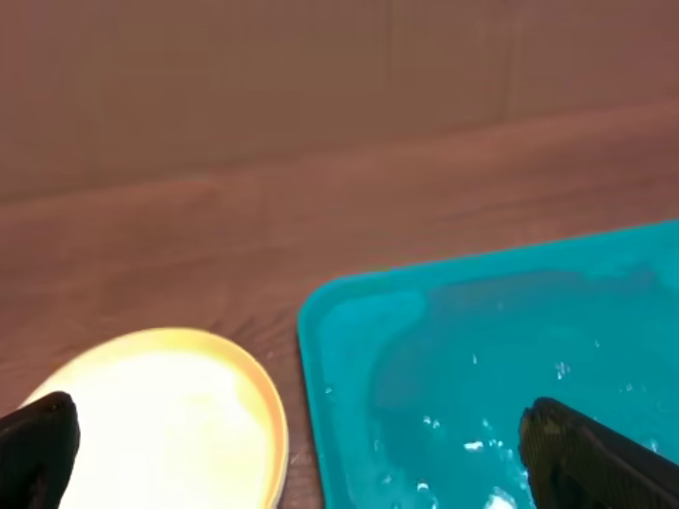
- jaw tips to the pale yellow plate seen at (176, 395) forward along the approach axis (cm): 18.1
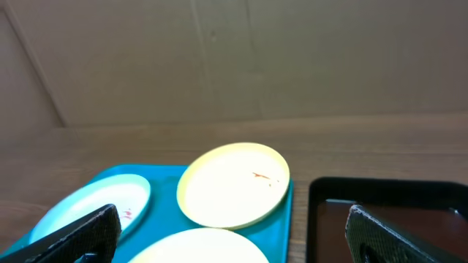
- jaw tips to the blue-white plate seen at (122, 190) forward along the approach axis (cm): 29.3
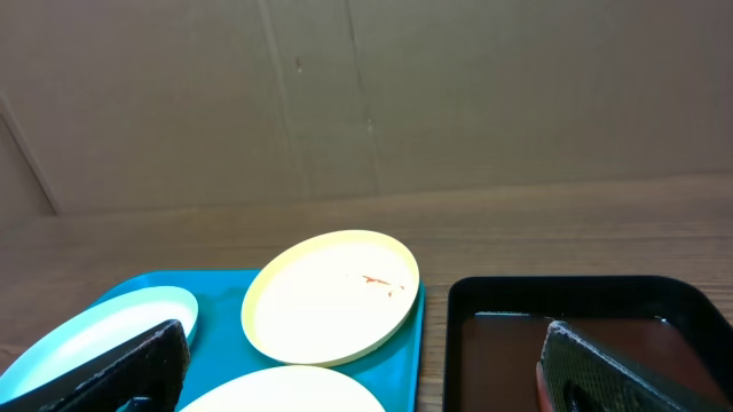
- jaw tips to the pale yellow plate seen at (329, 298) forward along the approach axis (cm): 24.6
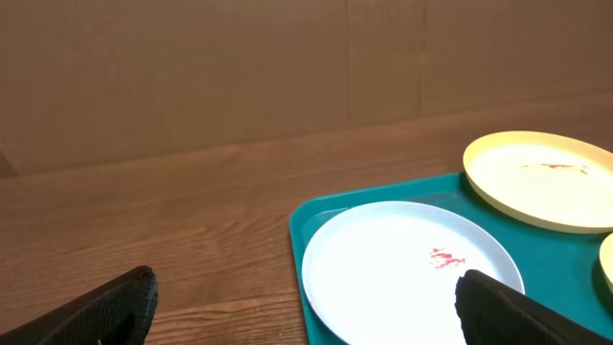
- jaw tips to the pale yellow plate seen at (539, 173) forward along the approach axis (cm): 28.4
